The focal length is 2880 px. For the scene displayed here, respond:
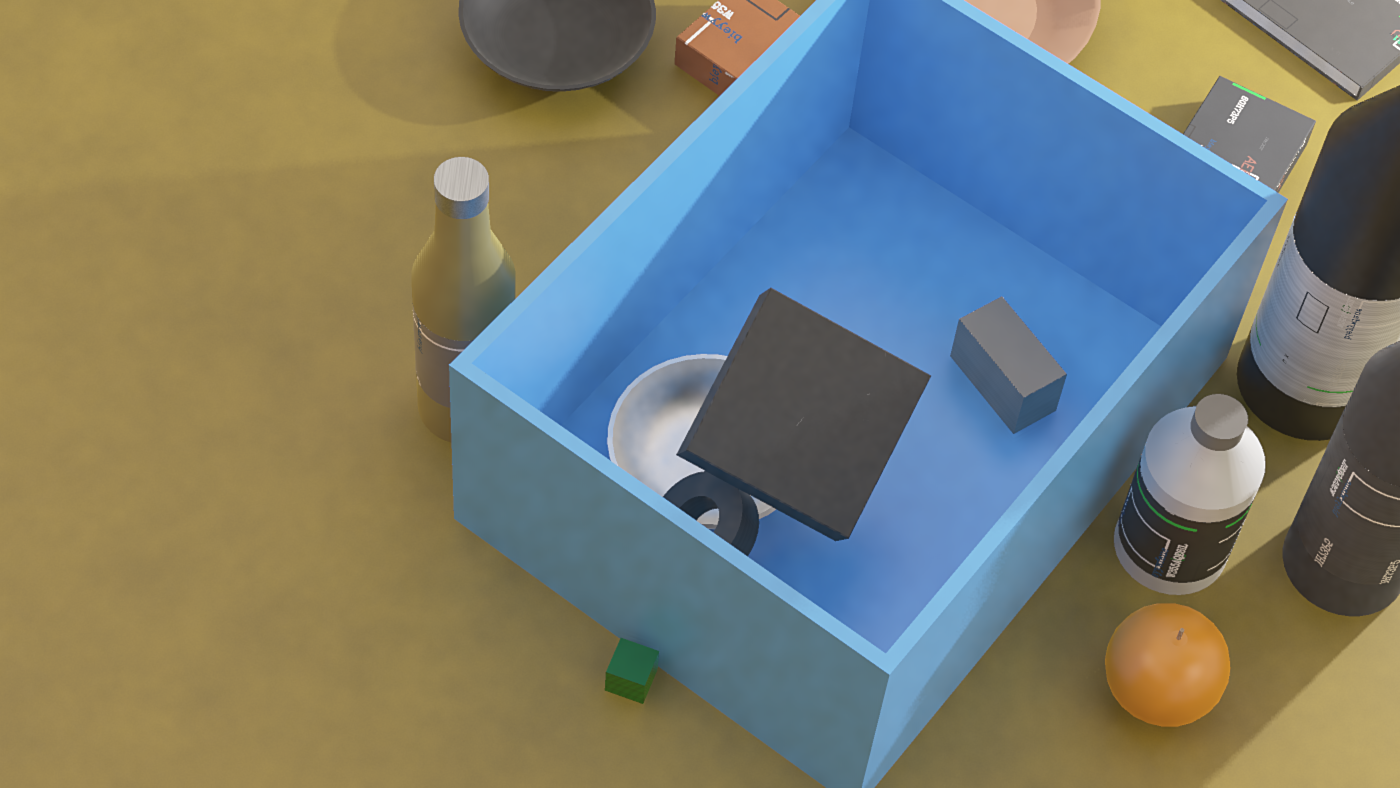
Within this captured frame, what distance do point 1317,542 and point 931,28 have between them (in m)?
0.391

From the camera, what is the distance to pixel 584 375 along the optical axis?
5.740ft

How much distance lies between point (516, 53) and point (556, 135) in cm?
7.0

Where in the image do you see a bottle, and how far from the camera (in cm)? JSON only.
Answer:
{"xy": [455, 284], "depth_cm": 162.6}

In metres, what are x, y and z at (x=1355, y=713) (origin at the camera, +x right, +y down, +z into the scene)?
(0.385, 0.188, 1.693)

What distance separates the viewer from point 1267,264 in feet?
6.115

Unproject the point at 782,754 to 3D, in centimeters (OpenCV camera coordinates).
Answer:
(4.7, 20.7, 165.6)

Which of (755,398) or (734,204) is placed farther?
(734,204)

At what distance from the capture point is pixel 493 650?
1683 mm

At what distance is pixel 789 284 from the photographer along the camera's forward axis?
72.08 inches

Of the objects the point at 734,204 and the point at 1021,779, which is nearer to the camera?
the point at 1021,779

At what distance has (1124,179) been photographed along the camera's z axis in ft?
5.745

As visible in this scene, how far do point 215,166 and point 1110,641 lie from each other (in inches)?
25.64

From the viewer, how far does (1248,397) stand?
1799 mm

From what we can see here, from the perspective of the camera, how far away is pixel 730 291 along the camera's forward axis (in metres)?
1.825

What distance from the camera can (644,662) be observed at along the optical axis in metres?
1.658

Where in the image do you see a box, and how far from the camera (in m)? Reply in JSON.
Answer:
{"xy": [804, 415], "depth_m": 1.635}

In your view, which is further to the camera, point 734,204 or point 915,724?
point 734,204

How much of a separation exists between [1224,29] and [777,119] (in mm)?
374
